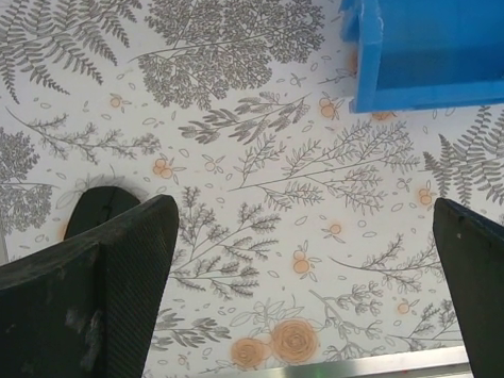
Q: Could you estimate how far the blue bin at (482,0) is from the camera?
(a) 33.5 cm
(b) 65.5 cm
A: a
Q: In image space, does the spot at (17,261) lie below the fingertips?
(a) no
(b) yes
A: b
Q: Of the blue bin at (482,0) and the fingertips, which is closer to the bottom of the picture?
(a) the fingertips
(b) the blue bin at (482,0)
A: a
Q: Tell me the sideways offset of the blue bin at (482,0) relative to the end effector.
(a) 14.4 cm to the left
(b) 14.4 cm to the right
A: b
